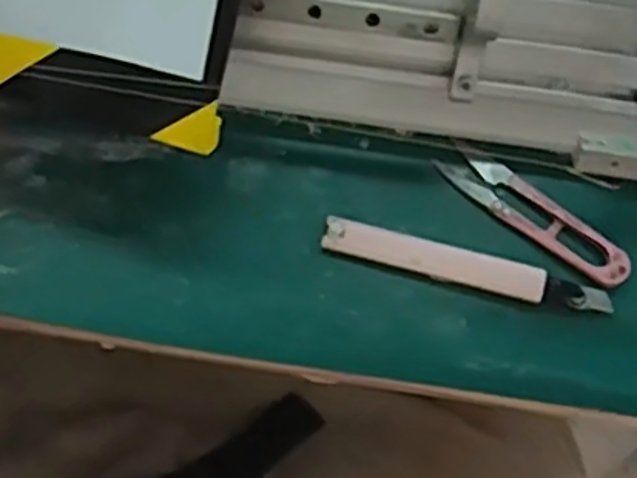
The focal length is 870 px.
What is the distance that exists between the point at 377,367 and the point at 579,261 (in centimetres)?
10.7

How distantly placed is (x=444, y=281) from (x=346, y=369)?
0.204 ft

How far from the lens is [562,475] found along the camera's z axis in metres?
0.551

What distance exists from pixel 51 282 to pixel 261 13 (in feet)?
0.518

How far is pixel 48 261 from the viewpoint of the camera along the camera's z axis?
15.98 inches

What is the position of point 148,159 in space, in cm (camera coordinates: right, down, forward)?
(-8.3, -3.9, 42.5)

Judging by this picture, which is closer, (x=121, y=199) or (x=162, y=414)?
(x=121, y=199)

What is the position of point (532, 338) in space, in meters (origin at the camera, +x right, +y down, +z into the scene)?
(0.099, 0.046, 0.406)

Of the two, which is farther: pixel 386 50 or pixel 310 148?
pixel 310 148

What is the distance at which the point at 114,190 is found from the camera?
0.419 meters

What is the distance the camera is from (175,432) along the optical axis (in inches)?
21.95

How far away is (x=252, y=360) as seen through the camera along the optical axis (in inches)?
16.22

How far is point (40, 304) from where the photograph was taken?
40.3 centimetres

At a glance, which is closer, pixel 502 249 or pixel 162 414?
pixel 502 249

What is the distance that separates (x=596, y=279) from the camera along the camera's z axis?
1.338 ft

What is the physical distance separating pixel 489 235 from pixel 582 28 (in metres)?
0.103

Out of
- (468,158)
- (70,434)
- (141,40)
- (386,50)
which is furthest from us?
(70,434)

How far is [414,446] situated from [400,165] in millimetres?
201

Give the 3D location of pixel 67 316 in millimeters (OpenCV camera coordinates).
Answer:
(-118, 37, 405)

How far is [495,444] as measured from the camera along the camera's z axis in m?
0.536

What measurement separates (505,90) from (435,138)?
0.047 metres

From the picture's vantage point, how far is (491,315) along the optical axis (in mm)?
408

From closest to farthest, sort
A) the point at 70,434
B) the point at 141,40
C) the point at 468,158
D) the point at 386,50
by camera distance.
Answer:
the point at 141,40 → the point at 386,50 → the point at 468,158 → the point at 70,434
